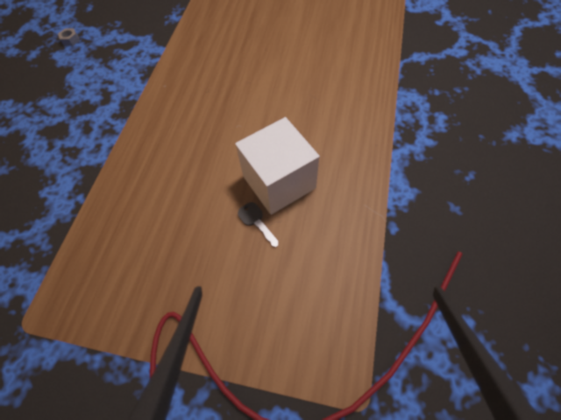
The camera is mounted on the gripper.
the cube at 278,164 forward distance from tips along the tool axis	17.3 cm
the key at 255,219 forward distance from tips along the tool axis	18.0 cm
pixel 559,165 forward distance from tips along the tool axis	22.4 cm
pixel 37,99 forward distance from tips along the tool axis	30.9 cm
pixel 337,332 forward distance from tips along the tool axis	10.3 cm
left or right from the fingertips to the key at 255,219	Left
